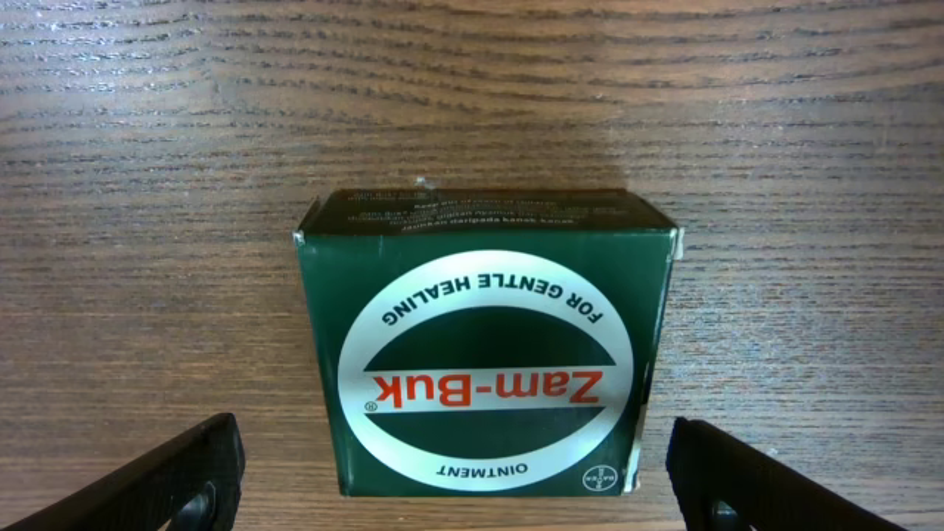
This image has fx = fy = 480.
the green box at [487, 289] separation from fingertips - 0.032 meters
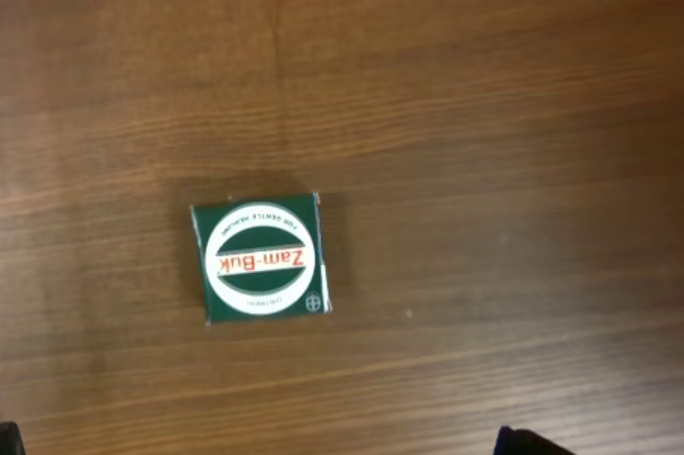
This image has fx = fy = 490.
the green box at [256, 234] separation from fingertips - 0.163 meters
